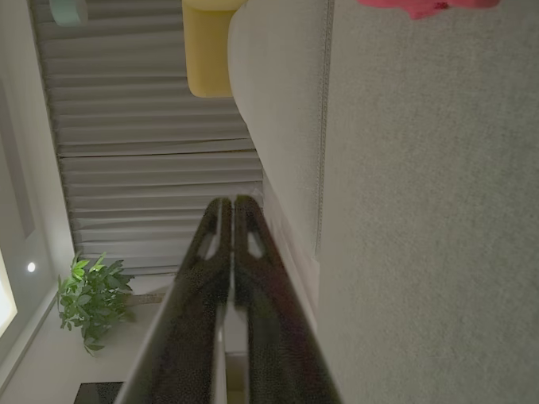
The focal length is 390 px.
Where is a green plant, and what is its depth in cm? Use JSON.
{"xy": [95, 290], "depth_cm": 334.9}
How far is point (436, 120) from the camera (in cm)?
19.0
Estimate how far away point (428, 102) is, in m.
0.197
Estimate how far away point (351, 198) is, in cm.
31.1
